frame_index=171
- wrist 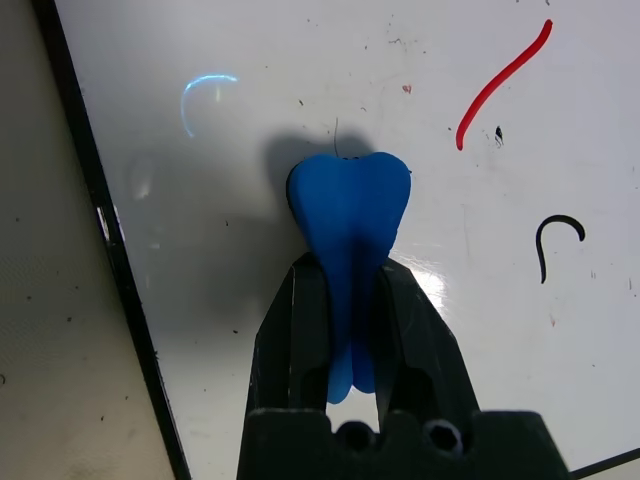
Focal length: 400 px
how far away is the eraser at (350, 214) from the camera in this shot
Looks like 0.108 m.
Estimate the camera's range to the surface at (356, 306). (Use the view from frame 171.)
Around 0.118 m.
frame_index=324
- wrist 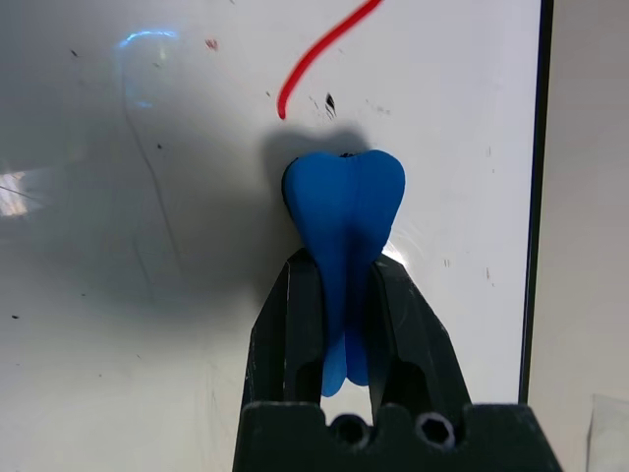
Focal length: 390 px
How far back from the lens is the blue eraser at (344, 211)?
Depth: 0.112 m.
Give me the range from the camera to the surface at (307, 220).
Looks like 0.110 m.
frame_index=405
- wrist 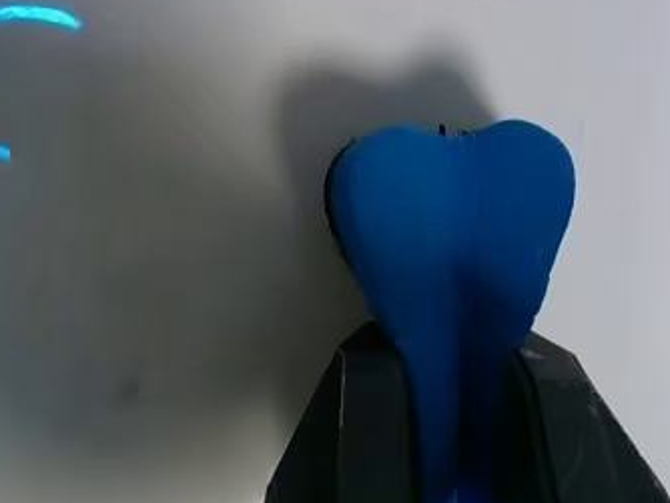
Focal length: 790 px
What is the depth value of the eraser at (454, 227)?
Depth: 0.111 m.
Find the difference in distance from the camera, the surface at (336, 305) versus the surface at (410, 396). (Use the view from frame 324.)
Close to 0.034 m.
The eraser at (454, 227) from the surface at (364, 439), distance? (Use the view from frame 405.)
That's roughly 0.035 m.
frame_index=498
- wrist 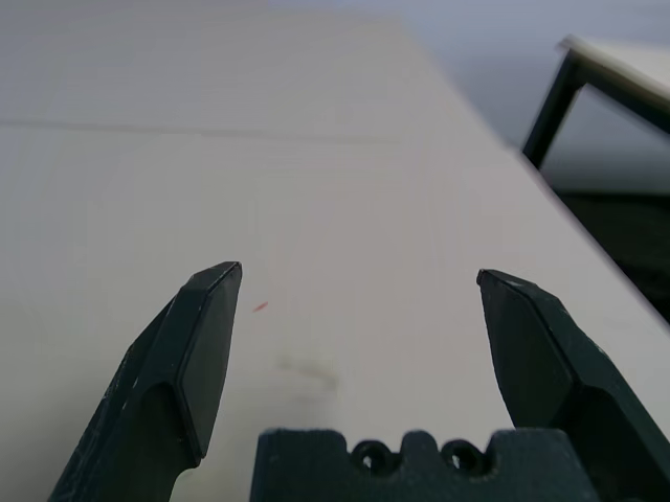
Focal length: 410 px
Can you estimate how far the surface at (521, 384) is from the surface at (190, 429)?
Just about 0.072 m.
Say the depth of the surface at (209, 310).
Close to 0.093 m.
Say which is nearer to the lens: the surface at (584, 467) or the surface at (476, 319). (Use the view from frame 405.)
I'd say the surface at (584, 467).
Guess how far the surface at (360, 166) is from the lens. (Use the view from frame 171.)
0.108 m or so.
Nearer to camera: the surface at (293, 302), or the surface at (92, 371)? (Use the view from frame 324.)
The surface at (293, 302).
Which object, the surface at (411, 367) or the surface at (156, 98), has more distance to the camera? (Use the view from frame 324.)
That's the surface at (156, 98).
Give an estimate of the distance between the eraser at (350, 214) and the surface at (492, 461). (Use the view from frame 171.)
0.065 m
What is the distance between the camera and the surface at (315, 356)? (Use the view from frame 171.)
It's about 0.084 m away.
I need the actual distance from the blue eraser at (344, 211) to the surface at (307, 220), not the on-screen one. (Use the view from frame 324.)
approx 0.011 m
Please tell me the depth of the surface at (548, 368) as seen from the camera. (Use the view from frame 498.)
I'd say 0.082 m.
